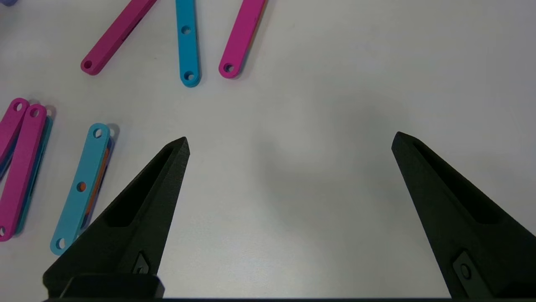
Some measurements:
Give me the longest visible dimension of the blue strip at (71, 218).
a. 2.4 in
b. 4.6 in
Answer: b.
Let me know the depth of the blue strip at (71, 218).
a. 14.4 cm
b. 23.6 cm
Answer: b.
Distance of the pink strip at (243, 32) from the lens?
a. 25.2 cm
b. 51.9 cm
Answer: a.
